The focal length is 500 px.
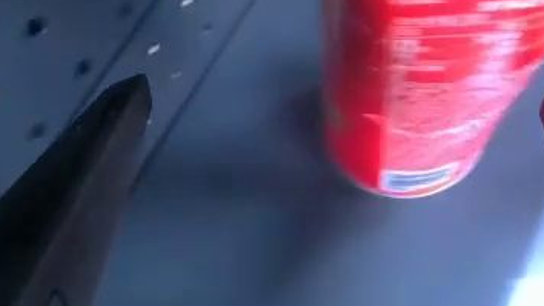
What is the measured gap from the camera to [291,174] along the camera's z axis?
0.695 feet

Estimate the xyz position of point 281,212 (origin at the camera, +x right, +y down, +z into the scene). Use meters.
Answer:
(0.004, 0.024, 0.207)

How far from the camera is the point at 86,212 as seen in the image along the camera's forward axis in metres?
0.095

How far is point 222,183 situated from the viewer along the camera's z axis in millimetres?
215

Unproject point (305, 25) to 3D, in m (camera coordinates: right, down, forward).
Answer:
(0.016, -0.060, 0.232)

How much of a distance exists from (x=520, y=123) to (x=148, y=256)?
161 millimetres

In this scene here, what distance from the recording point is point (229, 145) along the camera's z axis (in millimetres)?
219

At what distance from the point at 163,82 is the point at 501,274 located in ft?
0.486

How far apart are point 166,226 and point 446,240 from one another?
11.2 centimetres

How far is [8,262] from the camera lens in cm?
7.9

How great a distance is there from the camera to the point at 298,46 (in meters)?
0.229

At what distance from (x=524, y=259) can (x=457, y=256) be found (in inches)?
0.97

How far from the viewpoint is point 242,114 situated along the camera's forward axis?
0.730 ft

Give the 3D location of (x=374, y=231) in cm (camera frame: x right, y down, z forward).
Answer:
(4.0, 3.1, 19.7)

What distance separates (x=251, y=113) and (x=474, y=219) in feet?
0.335

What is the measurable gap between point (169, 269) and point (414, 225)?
99 mm

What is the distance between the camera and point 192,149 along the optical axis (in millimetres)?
219

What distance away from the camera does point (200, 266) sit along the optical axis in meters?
0.206
